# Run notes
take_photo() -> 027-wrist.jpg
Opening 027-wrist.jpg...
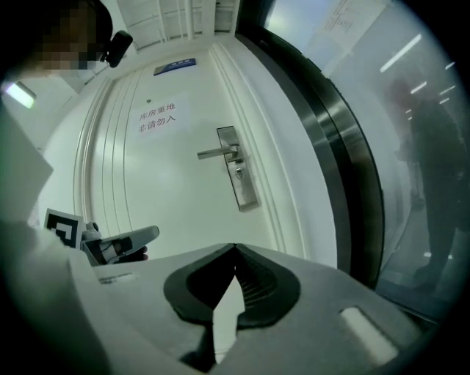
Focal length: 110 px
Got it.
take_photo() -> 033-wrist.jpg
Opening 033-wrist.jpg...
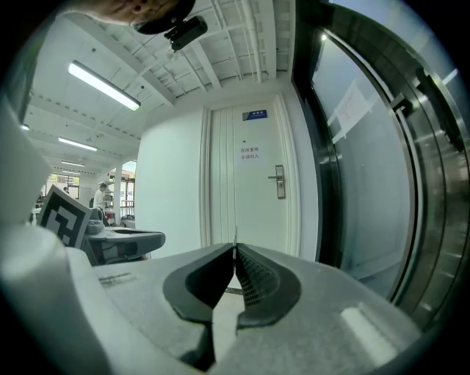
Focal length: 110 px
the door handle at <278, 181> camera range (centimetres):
98.9
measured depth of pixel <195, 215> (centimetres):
114.6
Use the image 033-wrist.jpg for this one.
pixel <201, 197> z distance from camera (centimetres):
114.8
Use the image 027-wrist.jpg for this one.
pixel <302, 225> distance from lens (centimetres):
34.3
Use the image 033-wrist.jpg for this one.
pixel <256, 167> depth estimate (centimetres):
105.9
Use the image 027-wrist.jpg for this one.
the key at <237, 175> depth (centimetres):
38.2
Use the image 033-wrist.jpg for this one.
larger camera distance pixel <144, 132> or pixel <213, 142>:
pixel <144, 132>
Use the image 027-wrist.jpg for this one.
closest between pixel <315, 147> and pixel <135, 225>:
pixel <135, 225>
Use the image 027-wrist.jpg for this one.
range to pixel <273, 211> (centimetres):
35.9
